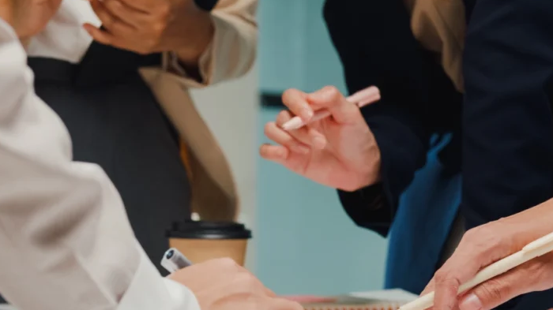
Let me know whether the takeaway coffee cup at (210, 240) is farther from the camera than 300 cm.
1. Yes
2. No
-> 2
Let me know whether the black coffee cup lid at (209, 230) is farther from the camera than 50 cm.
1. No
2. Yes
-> 2
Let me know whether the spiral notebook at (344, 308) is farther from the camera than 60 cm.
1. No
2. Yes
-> 2
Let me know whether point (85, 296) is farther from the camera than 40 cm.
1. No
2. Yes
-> 2
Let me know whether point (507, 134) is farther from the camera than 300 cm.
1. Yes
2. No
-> 2
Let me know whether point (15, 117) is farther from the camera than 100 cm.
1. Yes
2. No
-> 2
